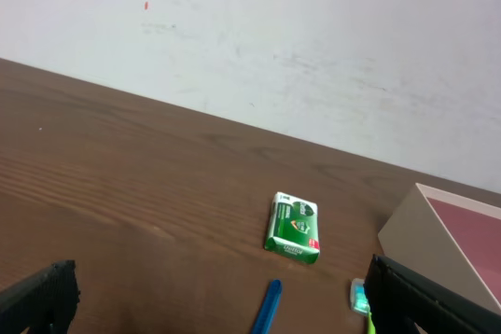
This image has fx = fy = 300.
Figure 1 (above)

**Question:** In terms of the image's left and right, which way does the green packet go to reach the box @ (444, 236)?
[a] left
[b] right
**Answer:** b

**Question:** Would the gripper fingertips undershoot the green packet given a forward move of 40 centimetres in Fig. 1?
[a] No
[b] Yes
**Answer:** a

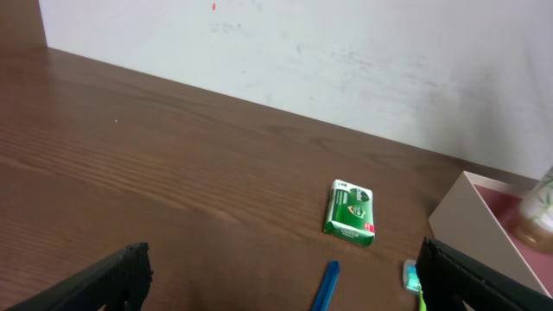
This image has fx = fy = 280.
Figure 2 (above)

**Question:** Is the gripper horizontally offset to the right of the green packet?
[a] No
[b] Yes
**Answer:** a

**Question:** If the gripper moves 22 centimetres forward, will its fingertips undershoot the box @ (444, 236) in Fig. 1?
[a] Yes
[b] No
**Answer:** b

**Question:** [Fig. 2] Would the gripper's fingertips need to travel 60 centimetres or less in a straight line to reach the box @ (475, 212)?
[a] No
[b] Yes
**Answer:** b

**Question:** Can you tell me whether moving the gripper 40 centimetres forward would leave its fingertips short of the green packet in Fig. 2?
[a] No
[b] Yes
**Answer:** a

